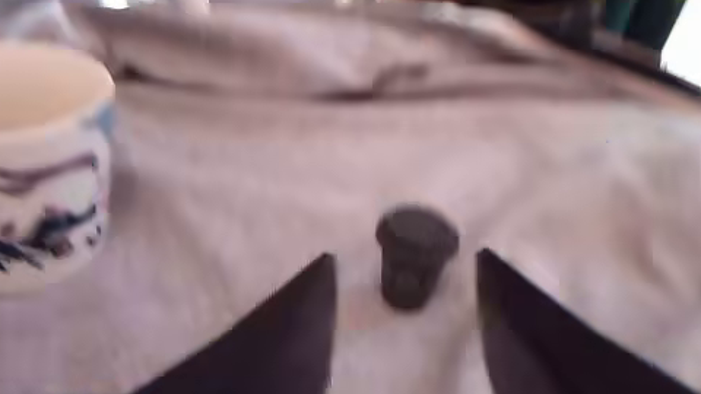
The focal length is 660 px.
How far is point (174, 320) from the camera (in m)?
0.258
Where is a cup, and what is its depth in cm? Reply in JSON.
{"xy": [15, 155], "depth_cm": 23.1}
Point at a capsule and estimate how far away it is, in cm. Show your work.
Location: (415, 253)
Opposite edges: (417, 205), (417, 310)
Size in the image = 310 - 205 = 105 px
True size: about 4.5 cm
Distance from the camera = focal length * true size / size in the image = 660 * 4.5 / 105 = 28.3 cm
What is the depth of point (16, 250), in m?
0.250
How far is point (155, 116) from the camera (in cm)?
39.2
